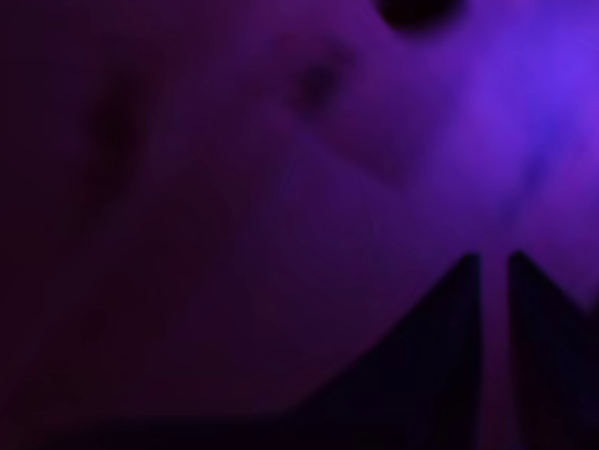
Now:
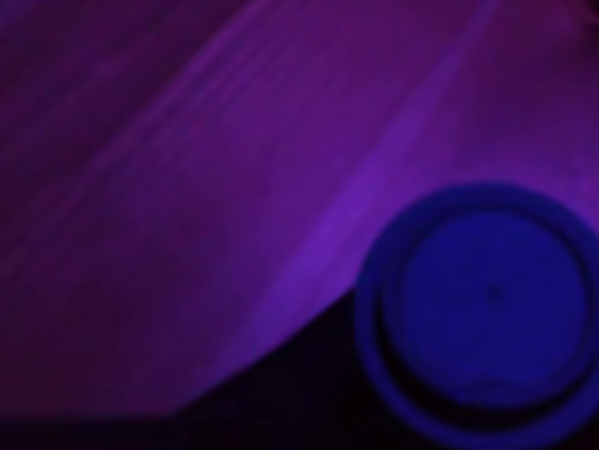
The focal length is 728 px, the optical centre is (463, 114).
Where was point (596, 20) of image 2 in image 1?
out of view
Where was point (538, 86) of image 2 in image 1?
out of view
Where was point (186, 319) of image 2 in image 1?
out of view
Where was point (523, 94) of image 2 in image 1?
out of view
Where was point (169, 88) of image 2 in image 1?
out of view
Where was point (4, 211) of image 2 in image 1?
out of view
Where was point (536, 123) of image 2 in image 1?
out of view
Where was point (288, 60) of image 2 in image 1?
out of view
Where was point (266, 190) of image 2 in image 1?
out of view
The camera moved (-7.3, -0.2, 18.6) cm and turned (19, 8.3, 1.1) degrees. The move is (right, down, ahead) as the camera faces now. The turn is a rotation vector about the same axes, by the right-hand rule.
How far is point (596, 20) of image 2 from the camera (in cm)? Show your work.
Match in image 1: out of view, so can't triangulate
Estimated depth ≈ 17.0 cm
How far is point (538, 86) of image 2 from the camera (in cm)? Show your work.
Match in image 1: out of view, so can't triangulate
Estimated depth ≈ 15.9 cm
